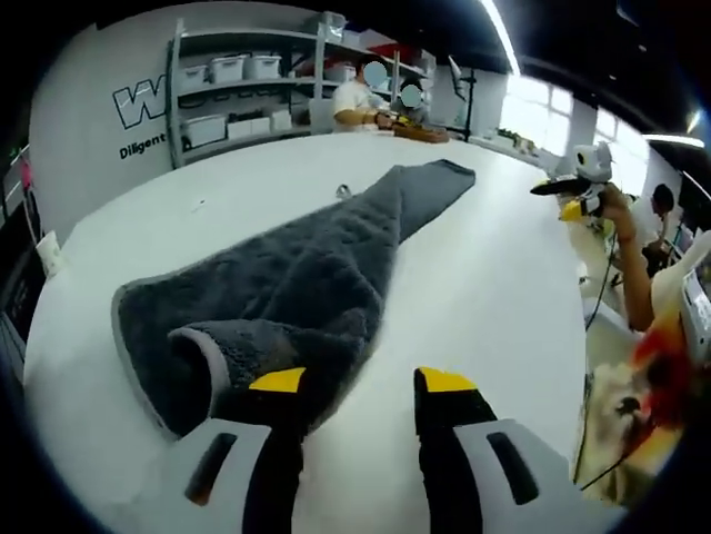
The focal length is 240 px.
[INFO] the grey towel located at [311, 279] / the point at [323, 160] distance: 51.7 centimetres
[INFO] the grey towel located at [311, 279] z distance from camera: 17.9 centimetres
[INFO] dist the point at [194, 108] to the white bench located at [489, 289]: 280.7 centimetres
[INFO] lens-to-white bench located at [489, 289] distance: 21.4 centimetres
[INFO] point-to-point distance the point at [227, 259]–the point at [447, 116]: 553.5 centimetres
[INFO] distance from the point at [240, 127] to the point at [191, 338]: 241.9 centimetres
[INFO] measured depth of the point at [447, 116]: 416.1 centimetres
